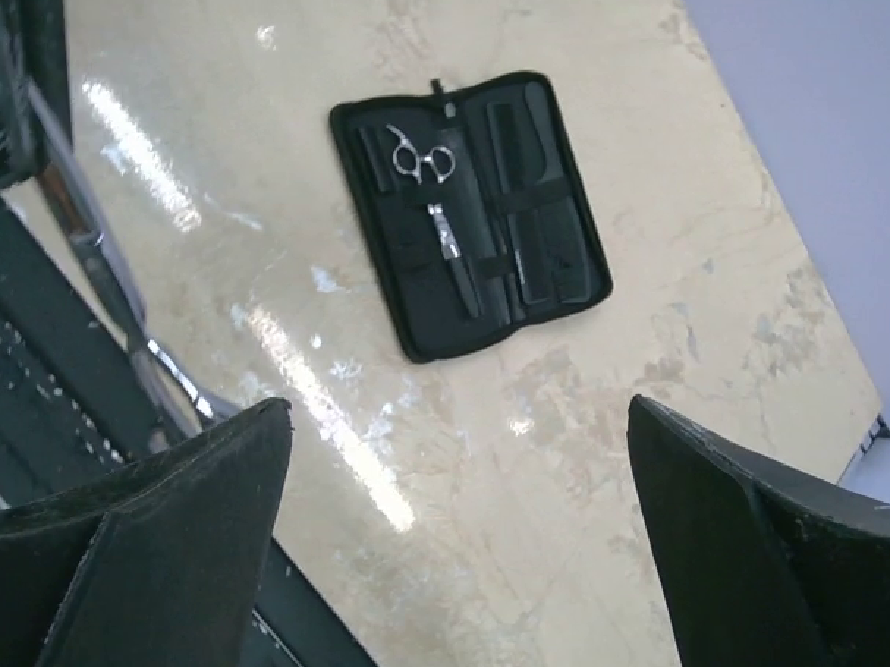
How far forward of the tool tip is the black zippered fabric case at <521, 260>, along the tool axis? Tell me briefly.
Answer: 30.2 centimeters or so.
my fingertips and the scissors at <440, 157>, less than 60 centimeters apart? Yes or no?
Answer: Yes.
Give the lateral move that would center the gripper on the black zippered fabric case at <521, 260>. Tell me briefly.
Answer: It comes to 5.2 centimeters right.
